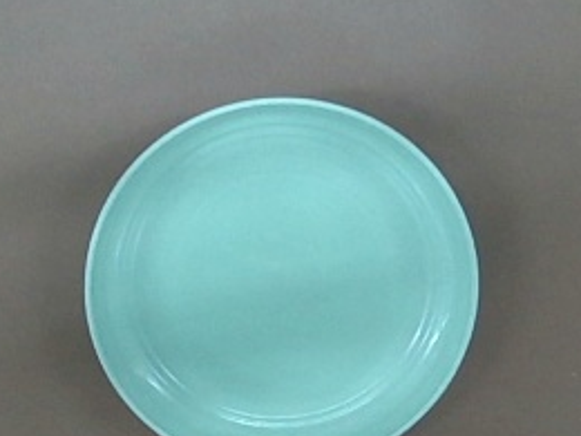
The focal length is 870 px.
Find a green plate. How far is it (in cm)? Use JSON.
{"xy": [282, 267], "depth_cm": 45.2}
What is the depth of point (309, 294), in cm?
45.6
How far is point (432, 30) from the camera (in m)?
0.424
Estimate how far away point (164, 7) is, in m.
0.419
